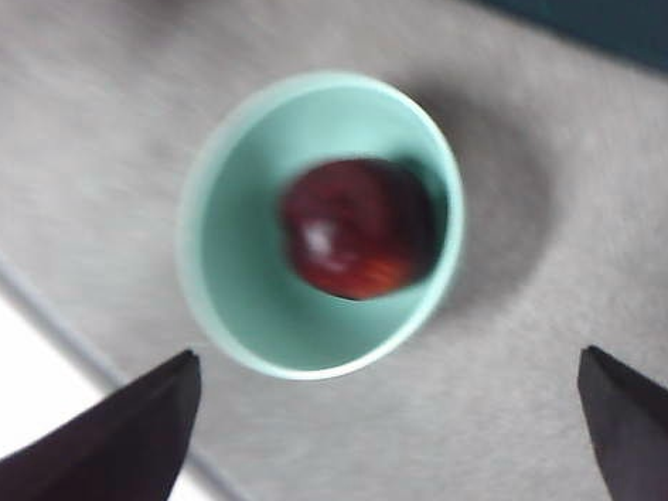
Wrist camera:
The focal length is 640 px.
1. Distance from the spot at pixel (647,45) to the spot at pixel (511,426) (meters)? Format: JSON
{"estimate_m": 0.165}
2. Which is closer: the spot at pixel (313,238), the spot at pixel (61,40)? Format: JSON
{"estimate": "spot at pixel (313,238)"}
3. distance from camera to the spot at pixel (569,64) (meters)? Format: JSON
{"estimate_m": 0.266}
4. how far is it the spot at pixel (569,64) to the spot at pixel (61,40)
Measure in meters. Format: JSON
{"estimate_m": 0.318}
5. Can you estimate how far the spot at pixel (140,212) is from the spot at pixel (631,490) (meters)? Format: JSON
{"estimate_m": 0.312}
6. Depth to the spot at pixel (647,45), please. Measure in meters. Format: JSON
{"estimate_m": 0.248}
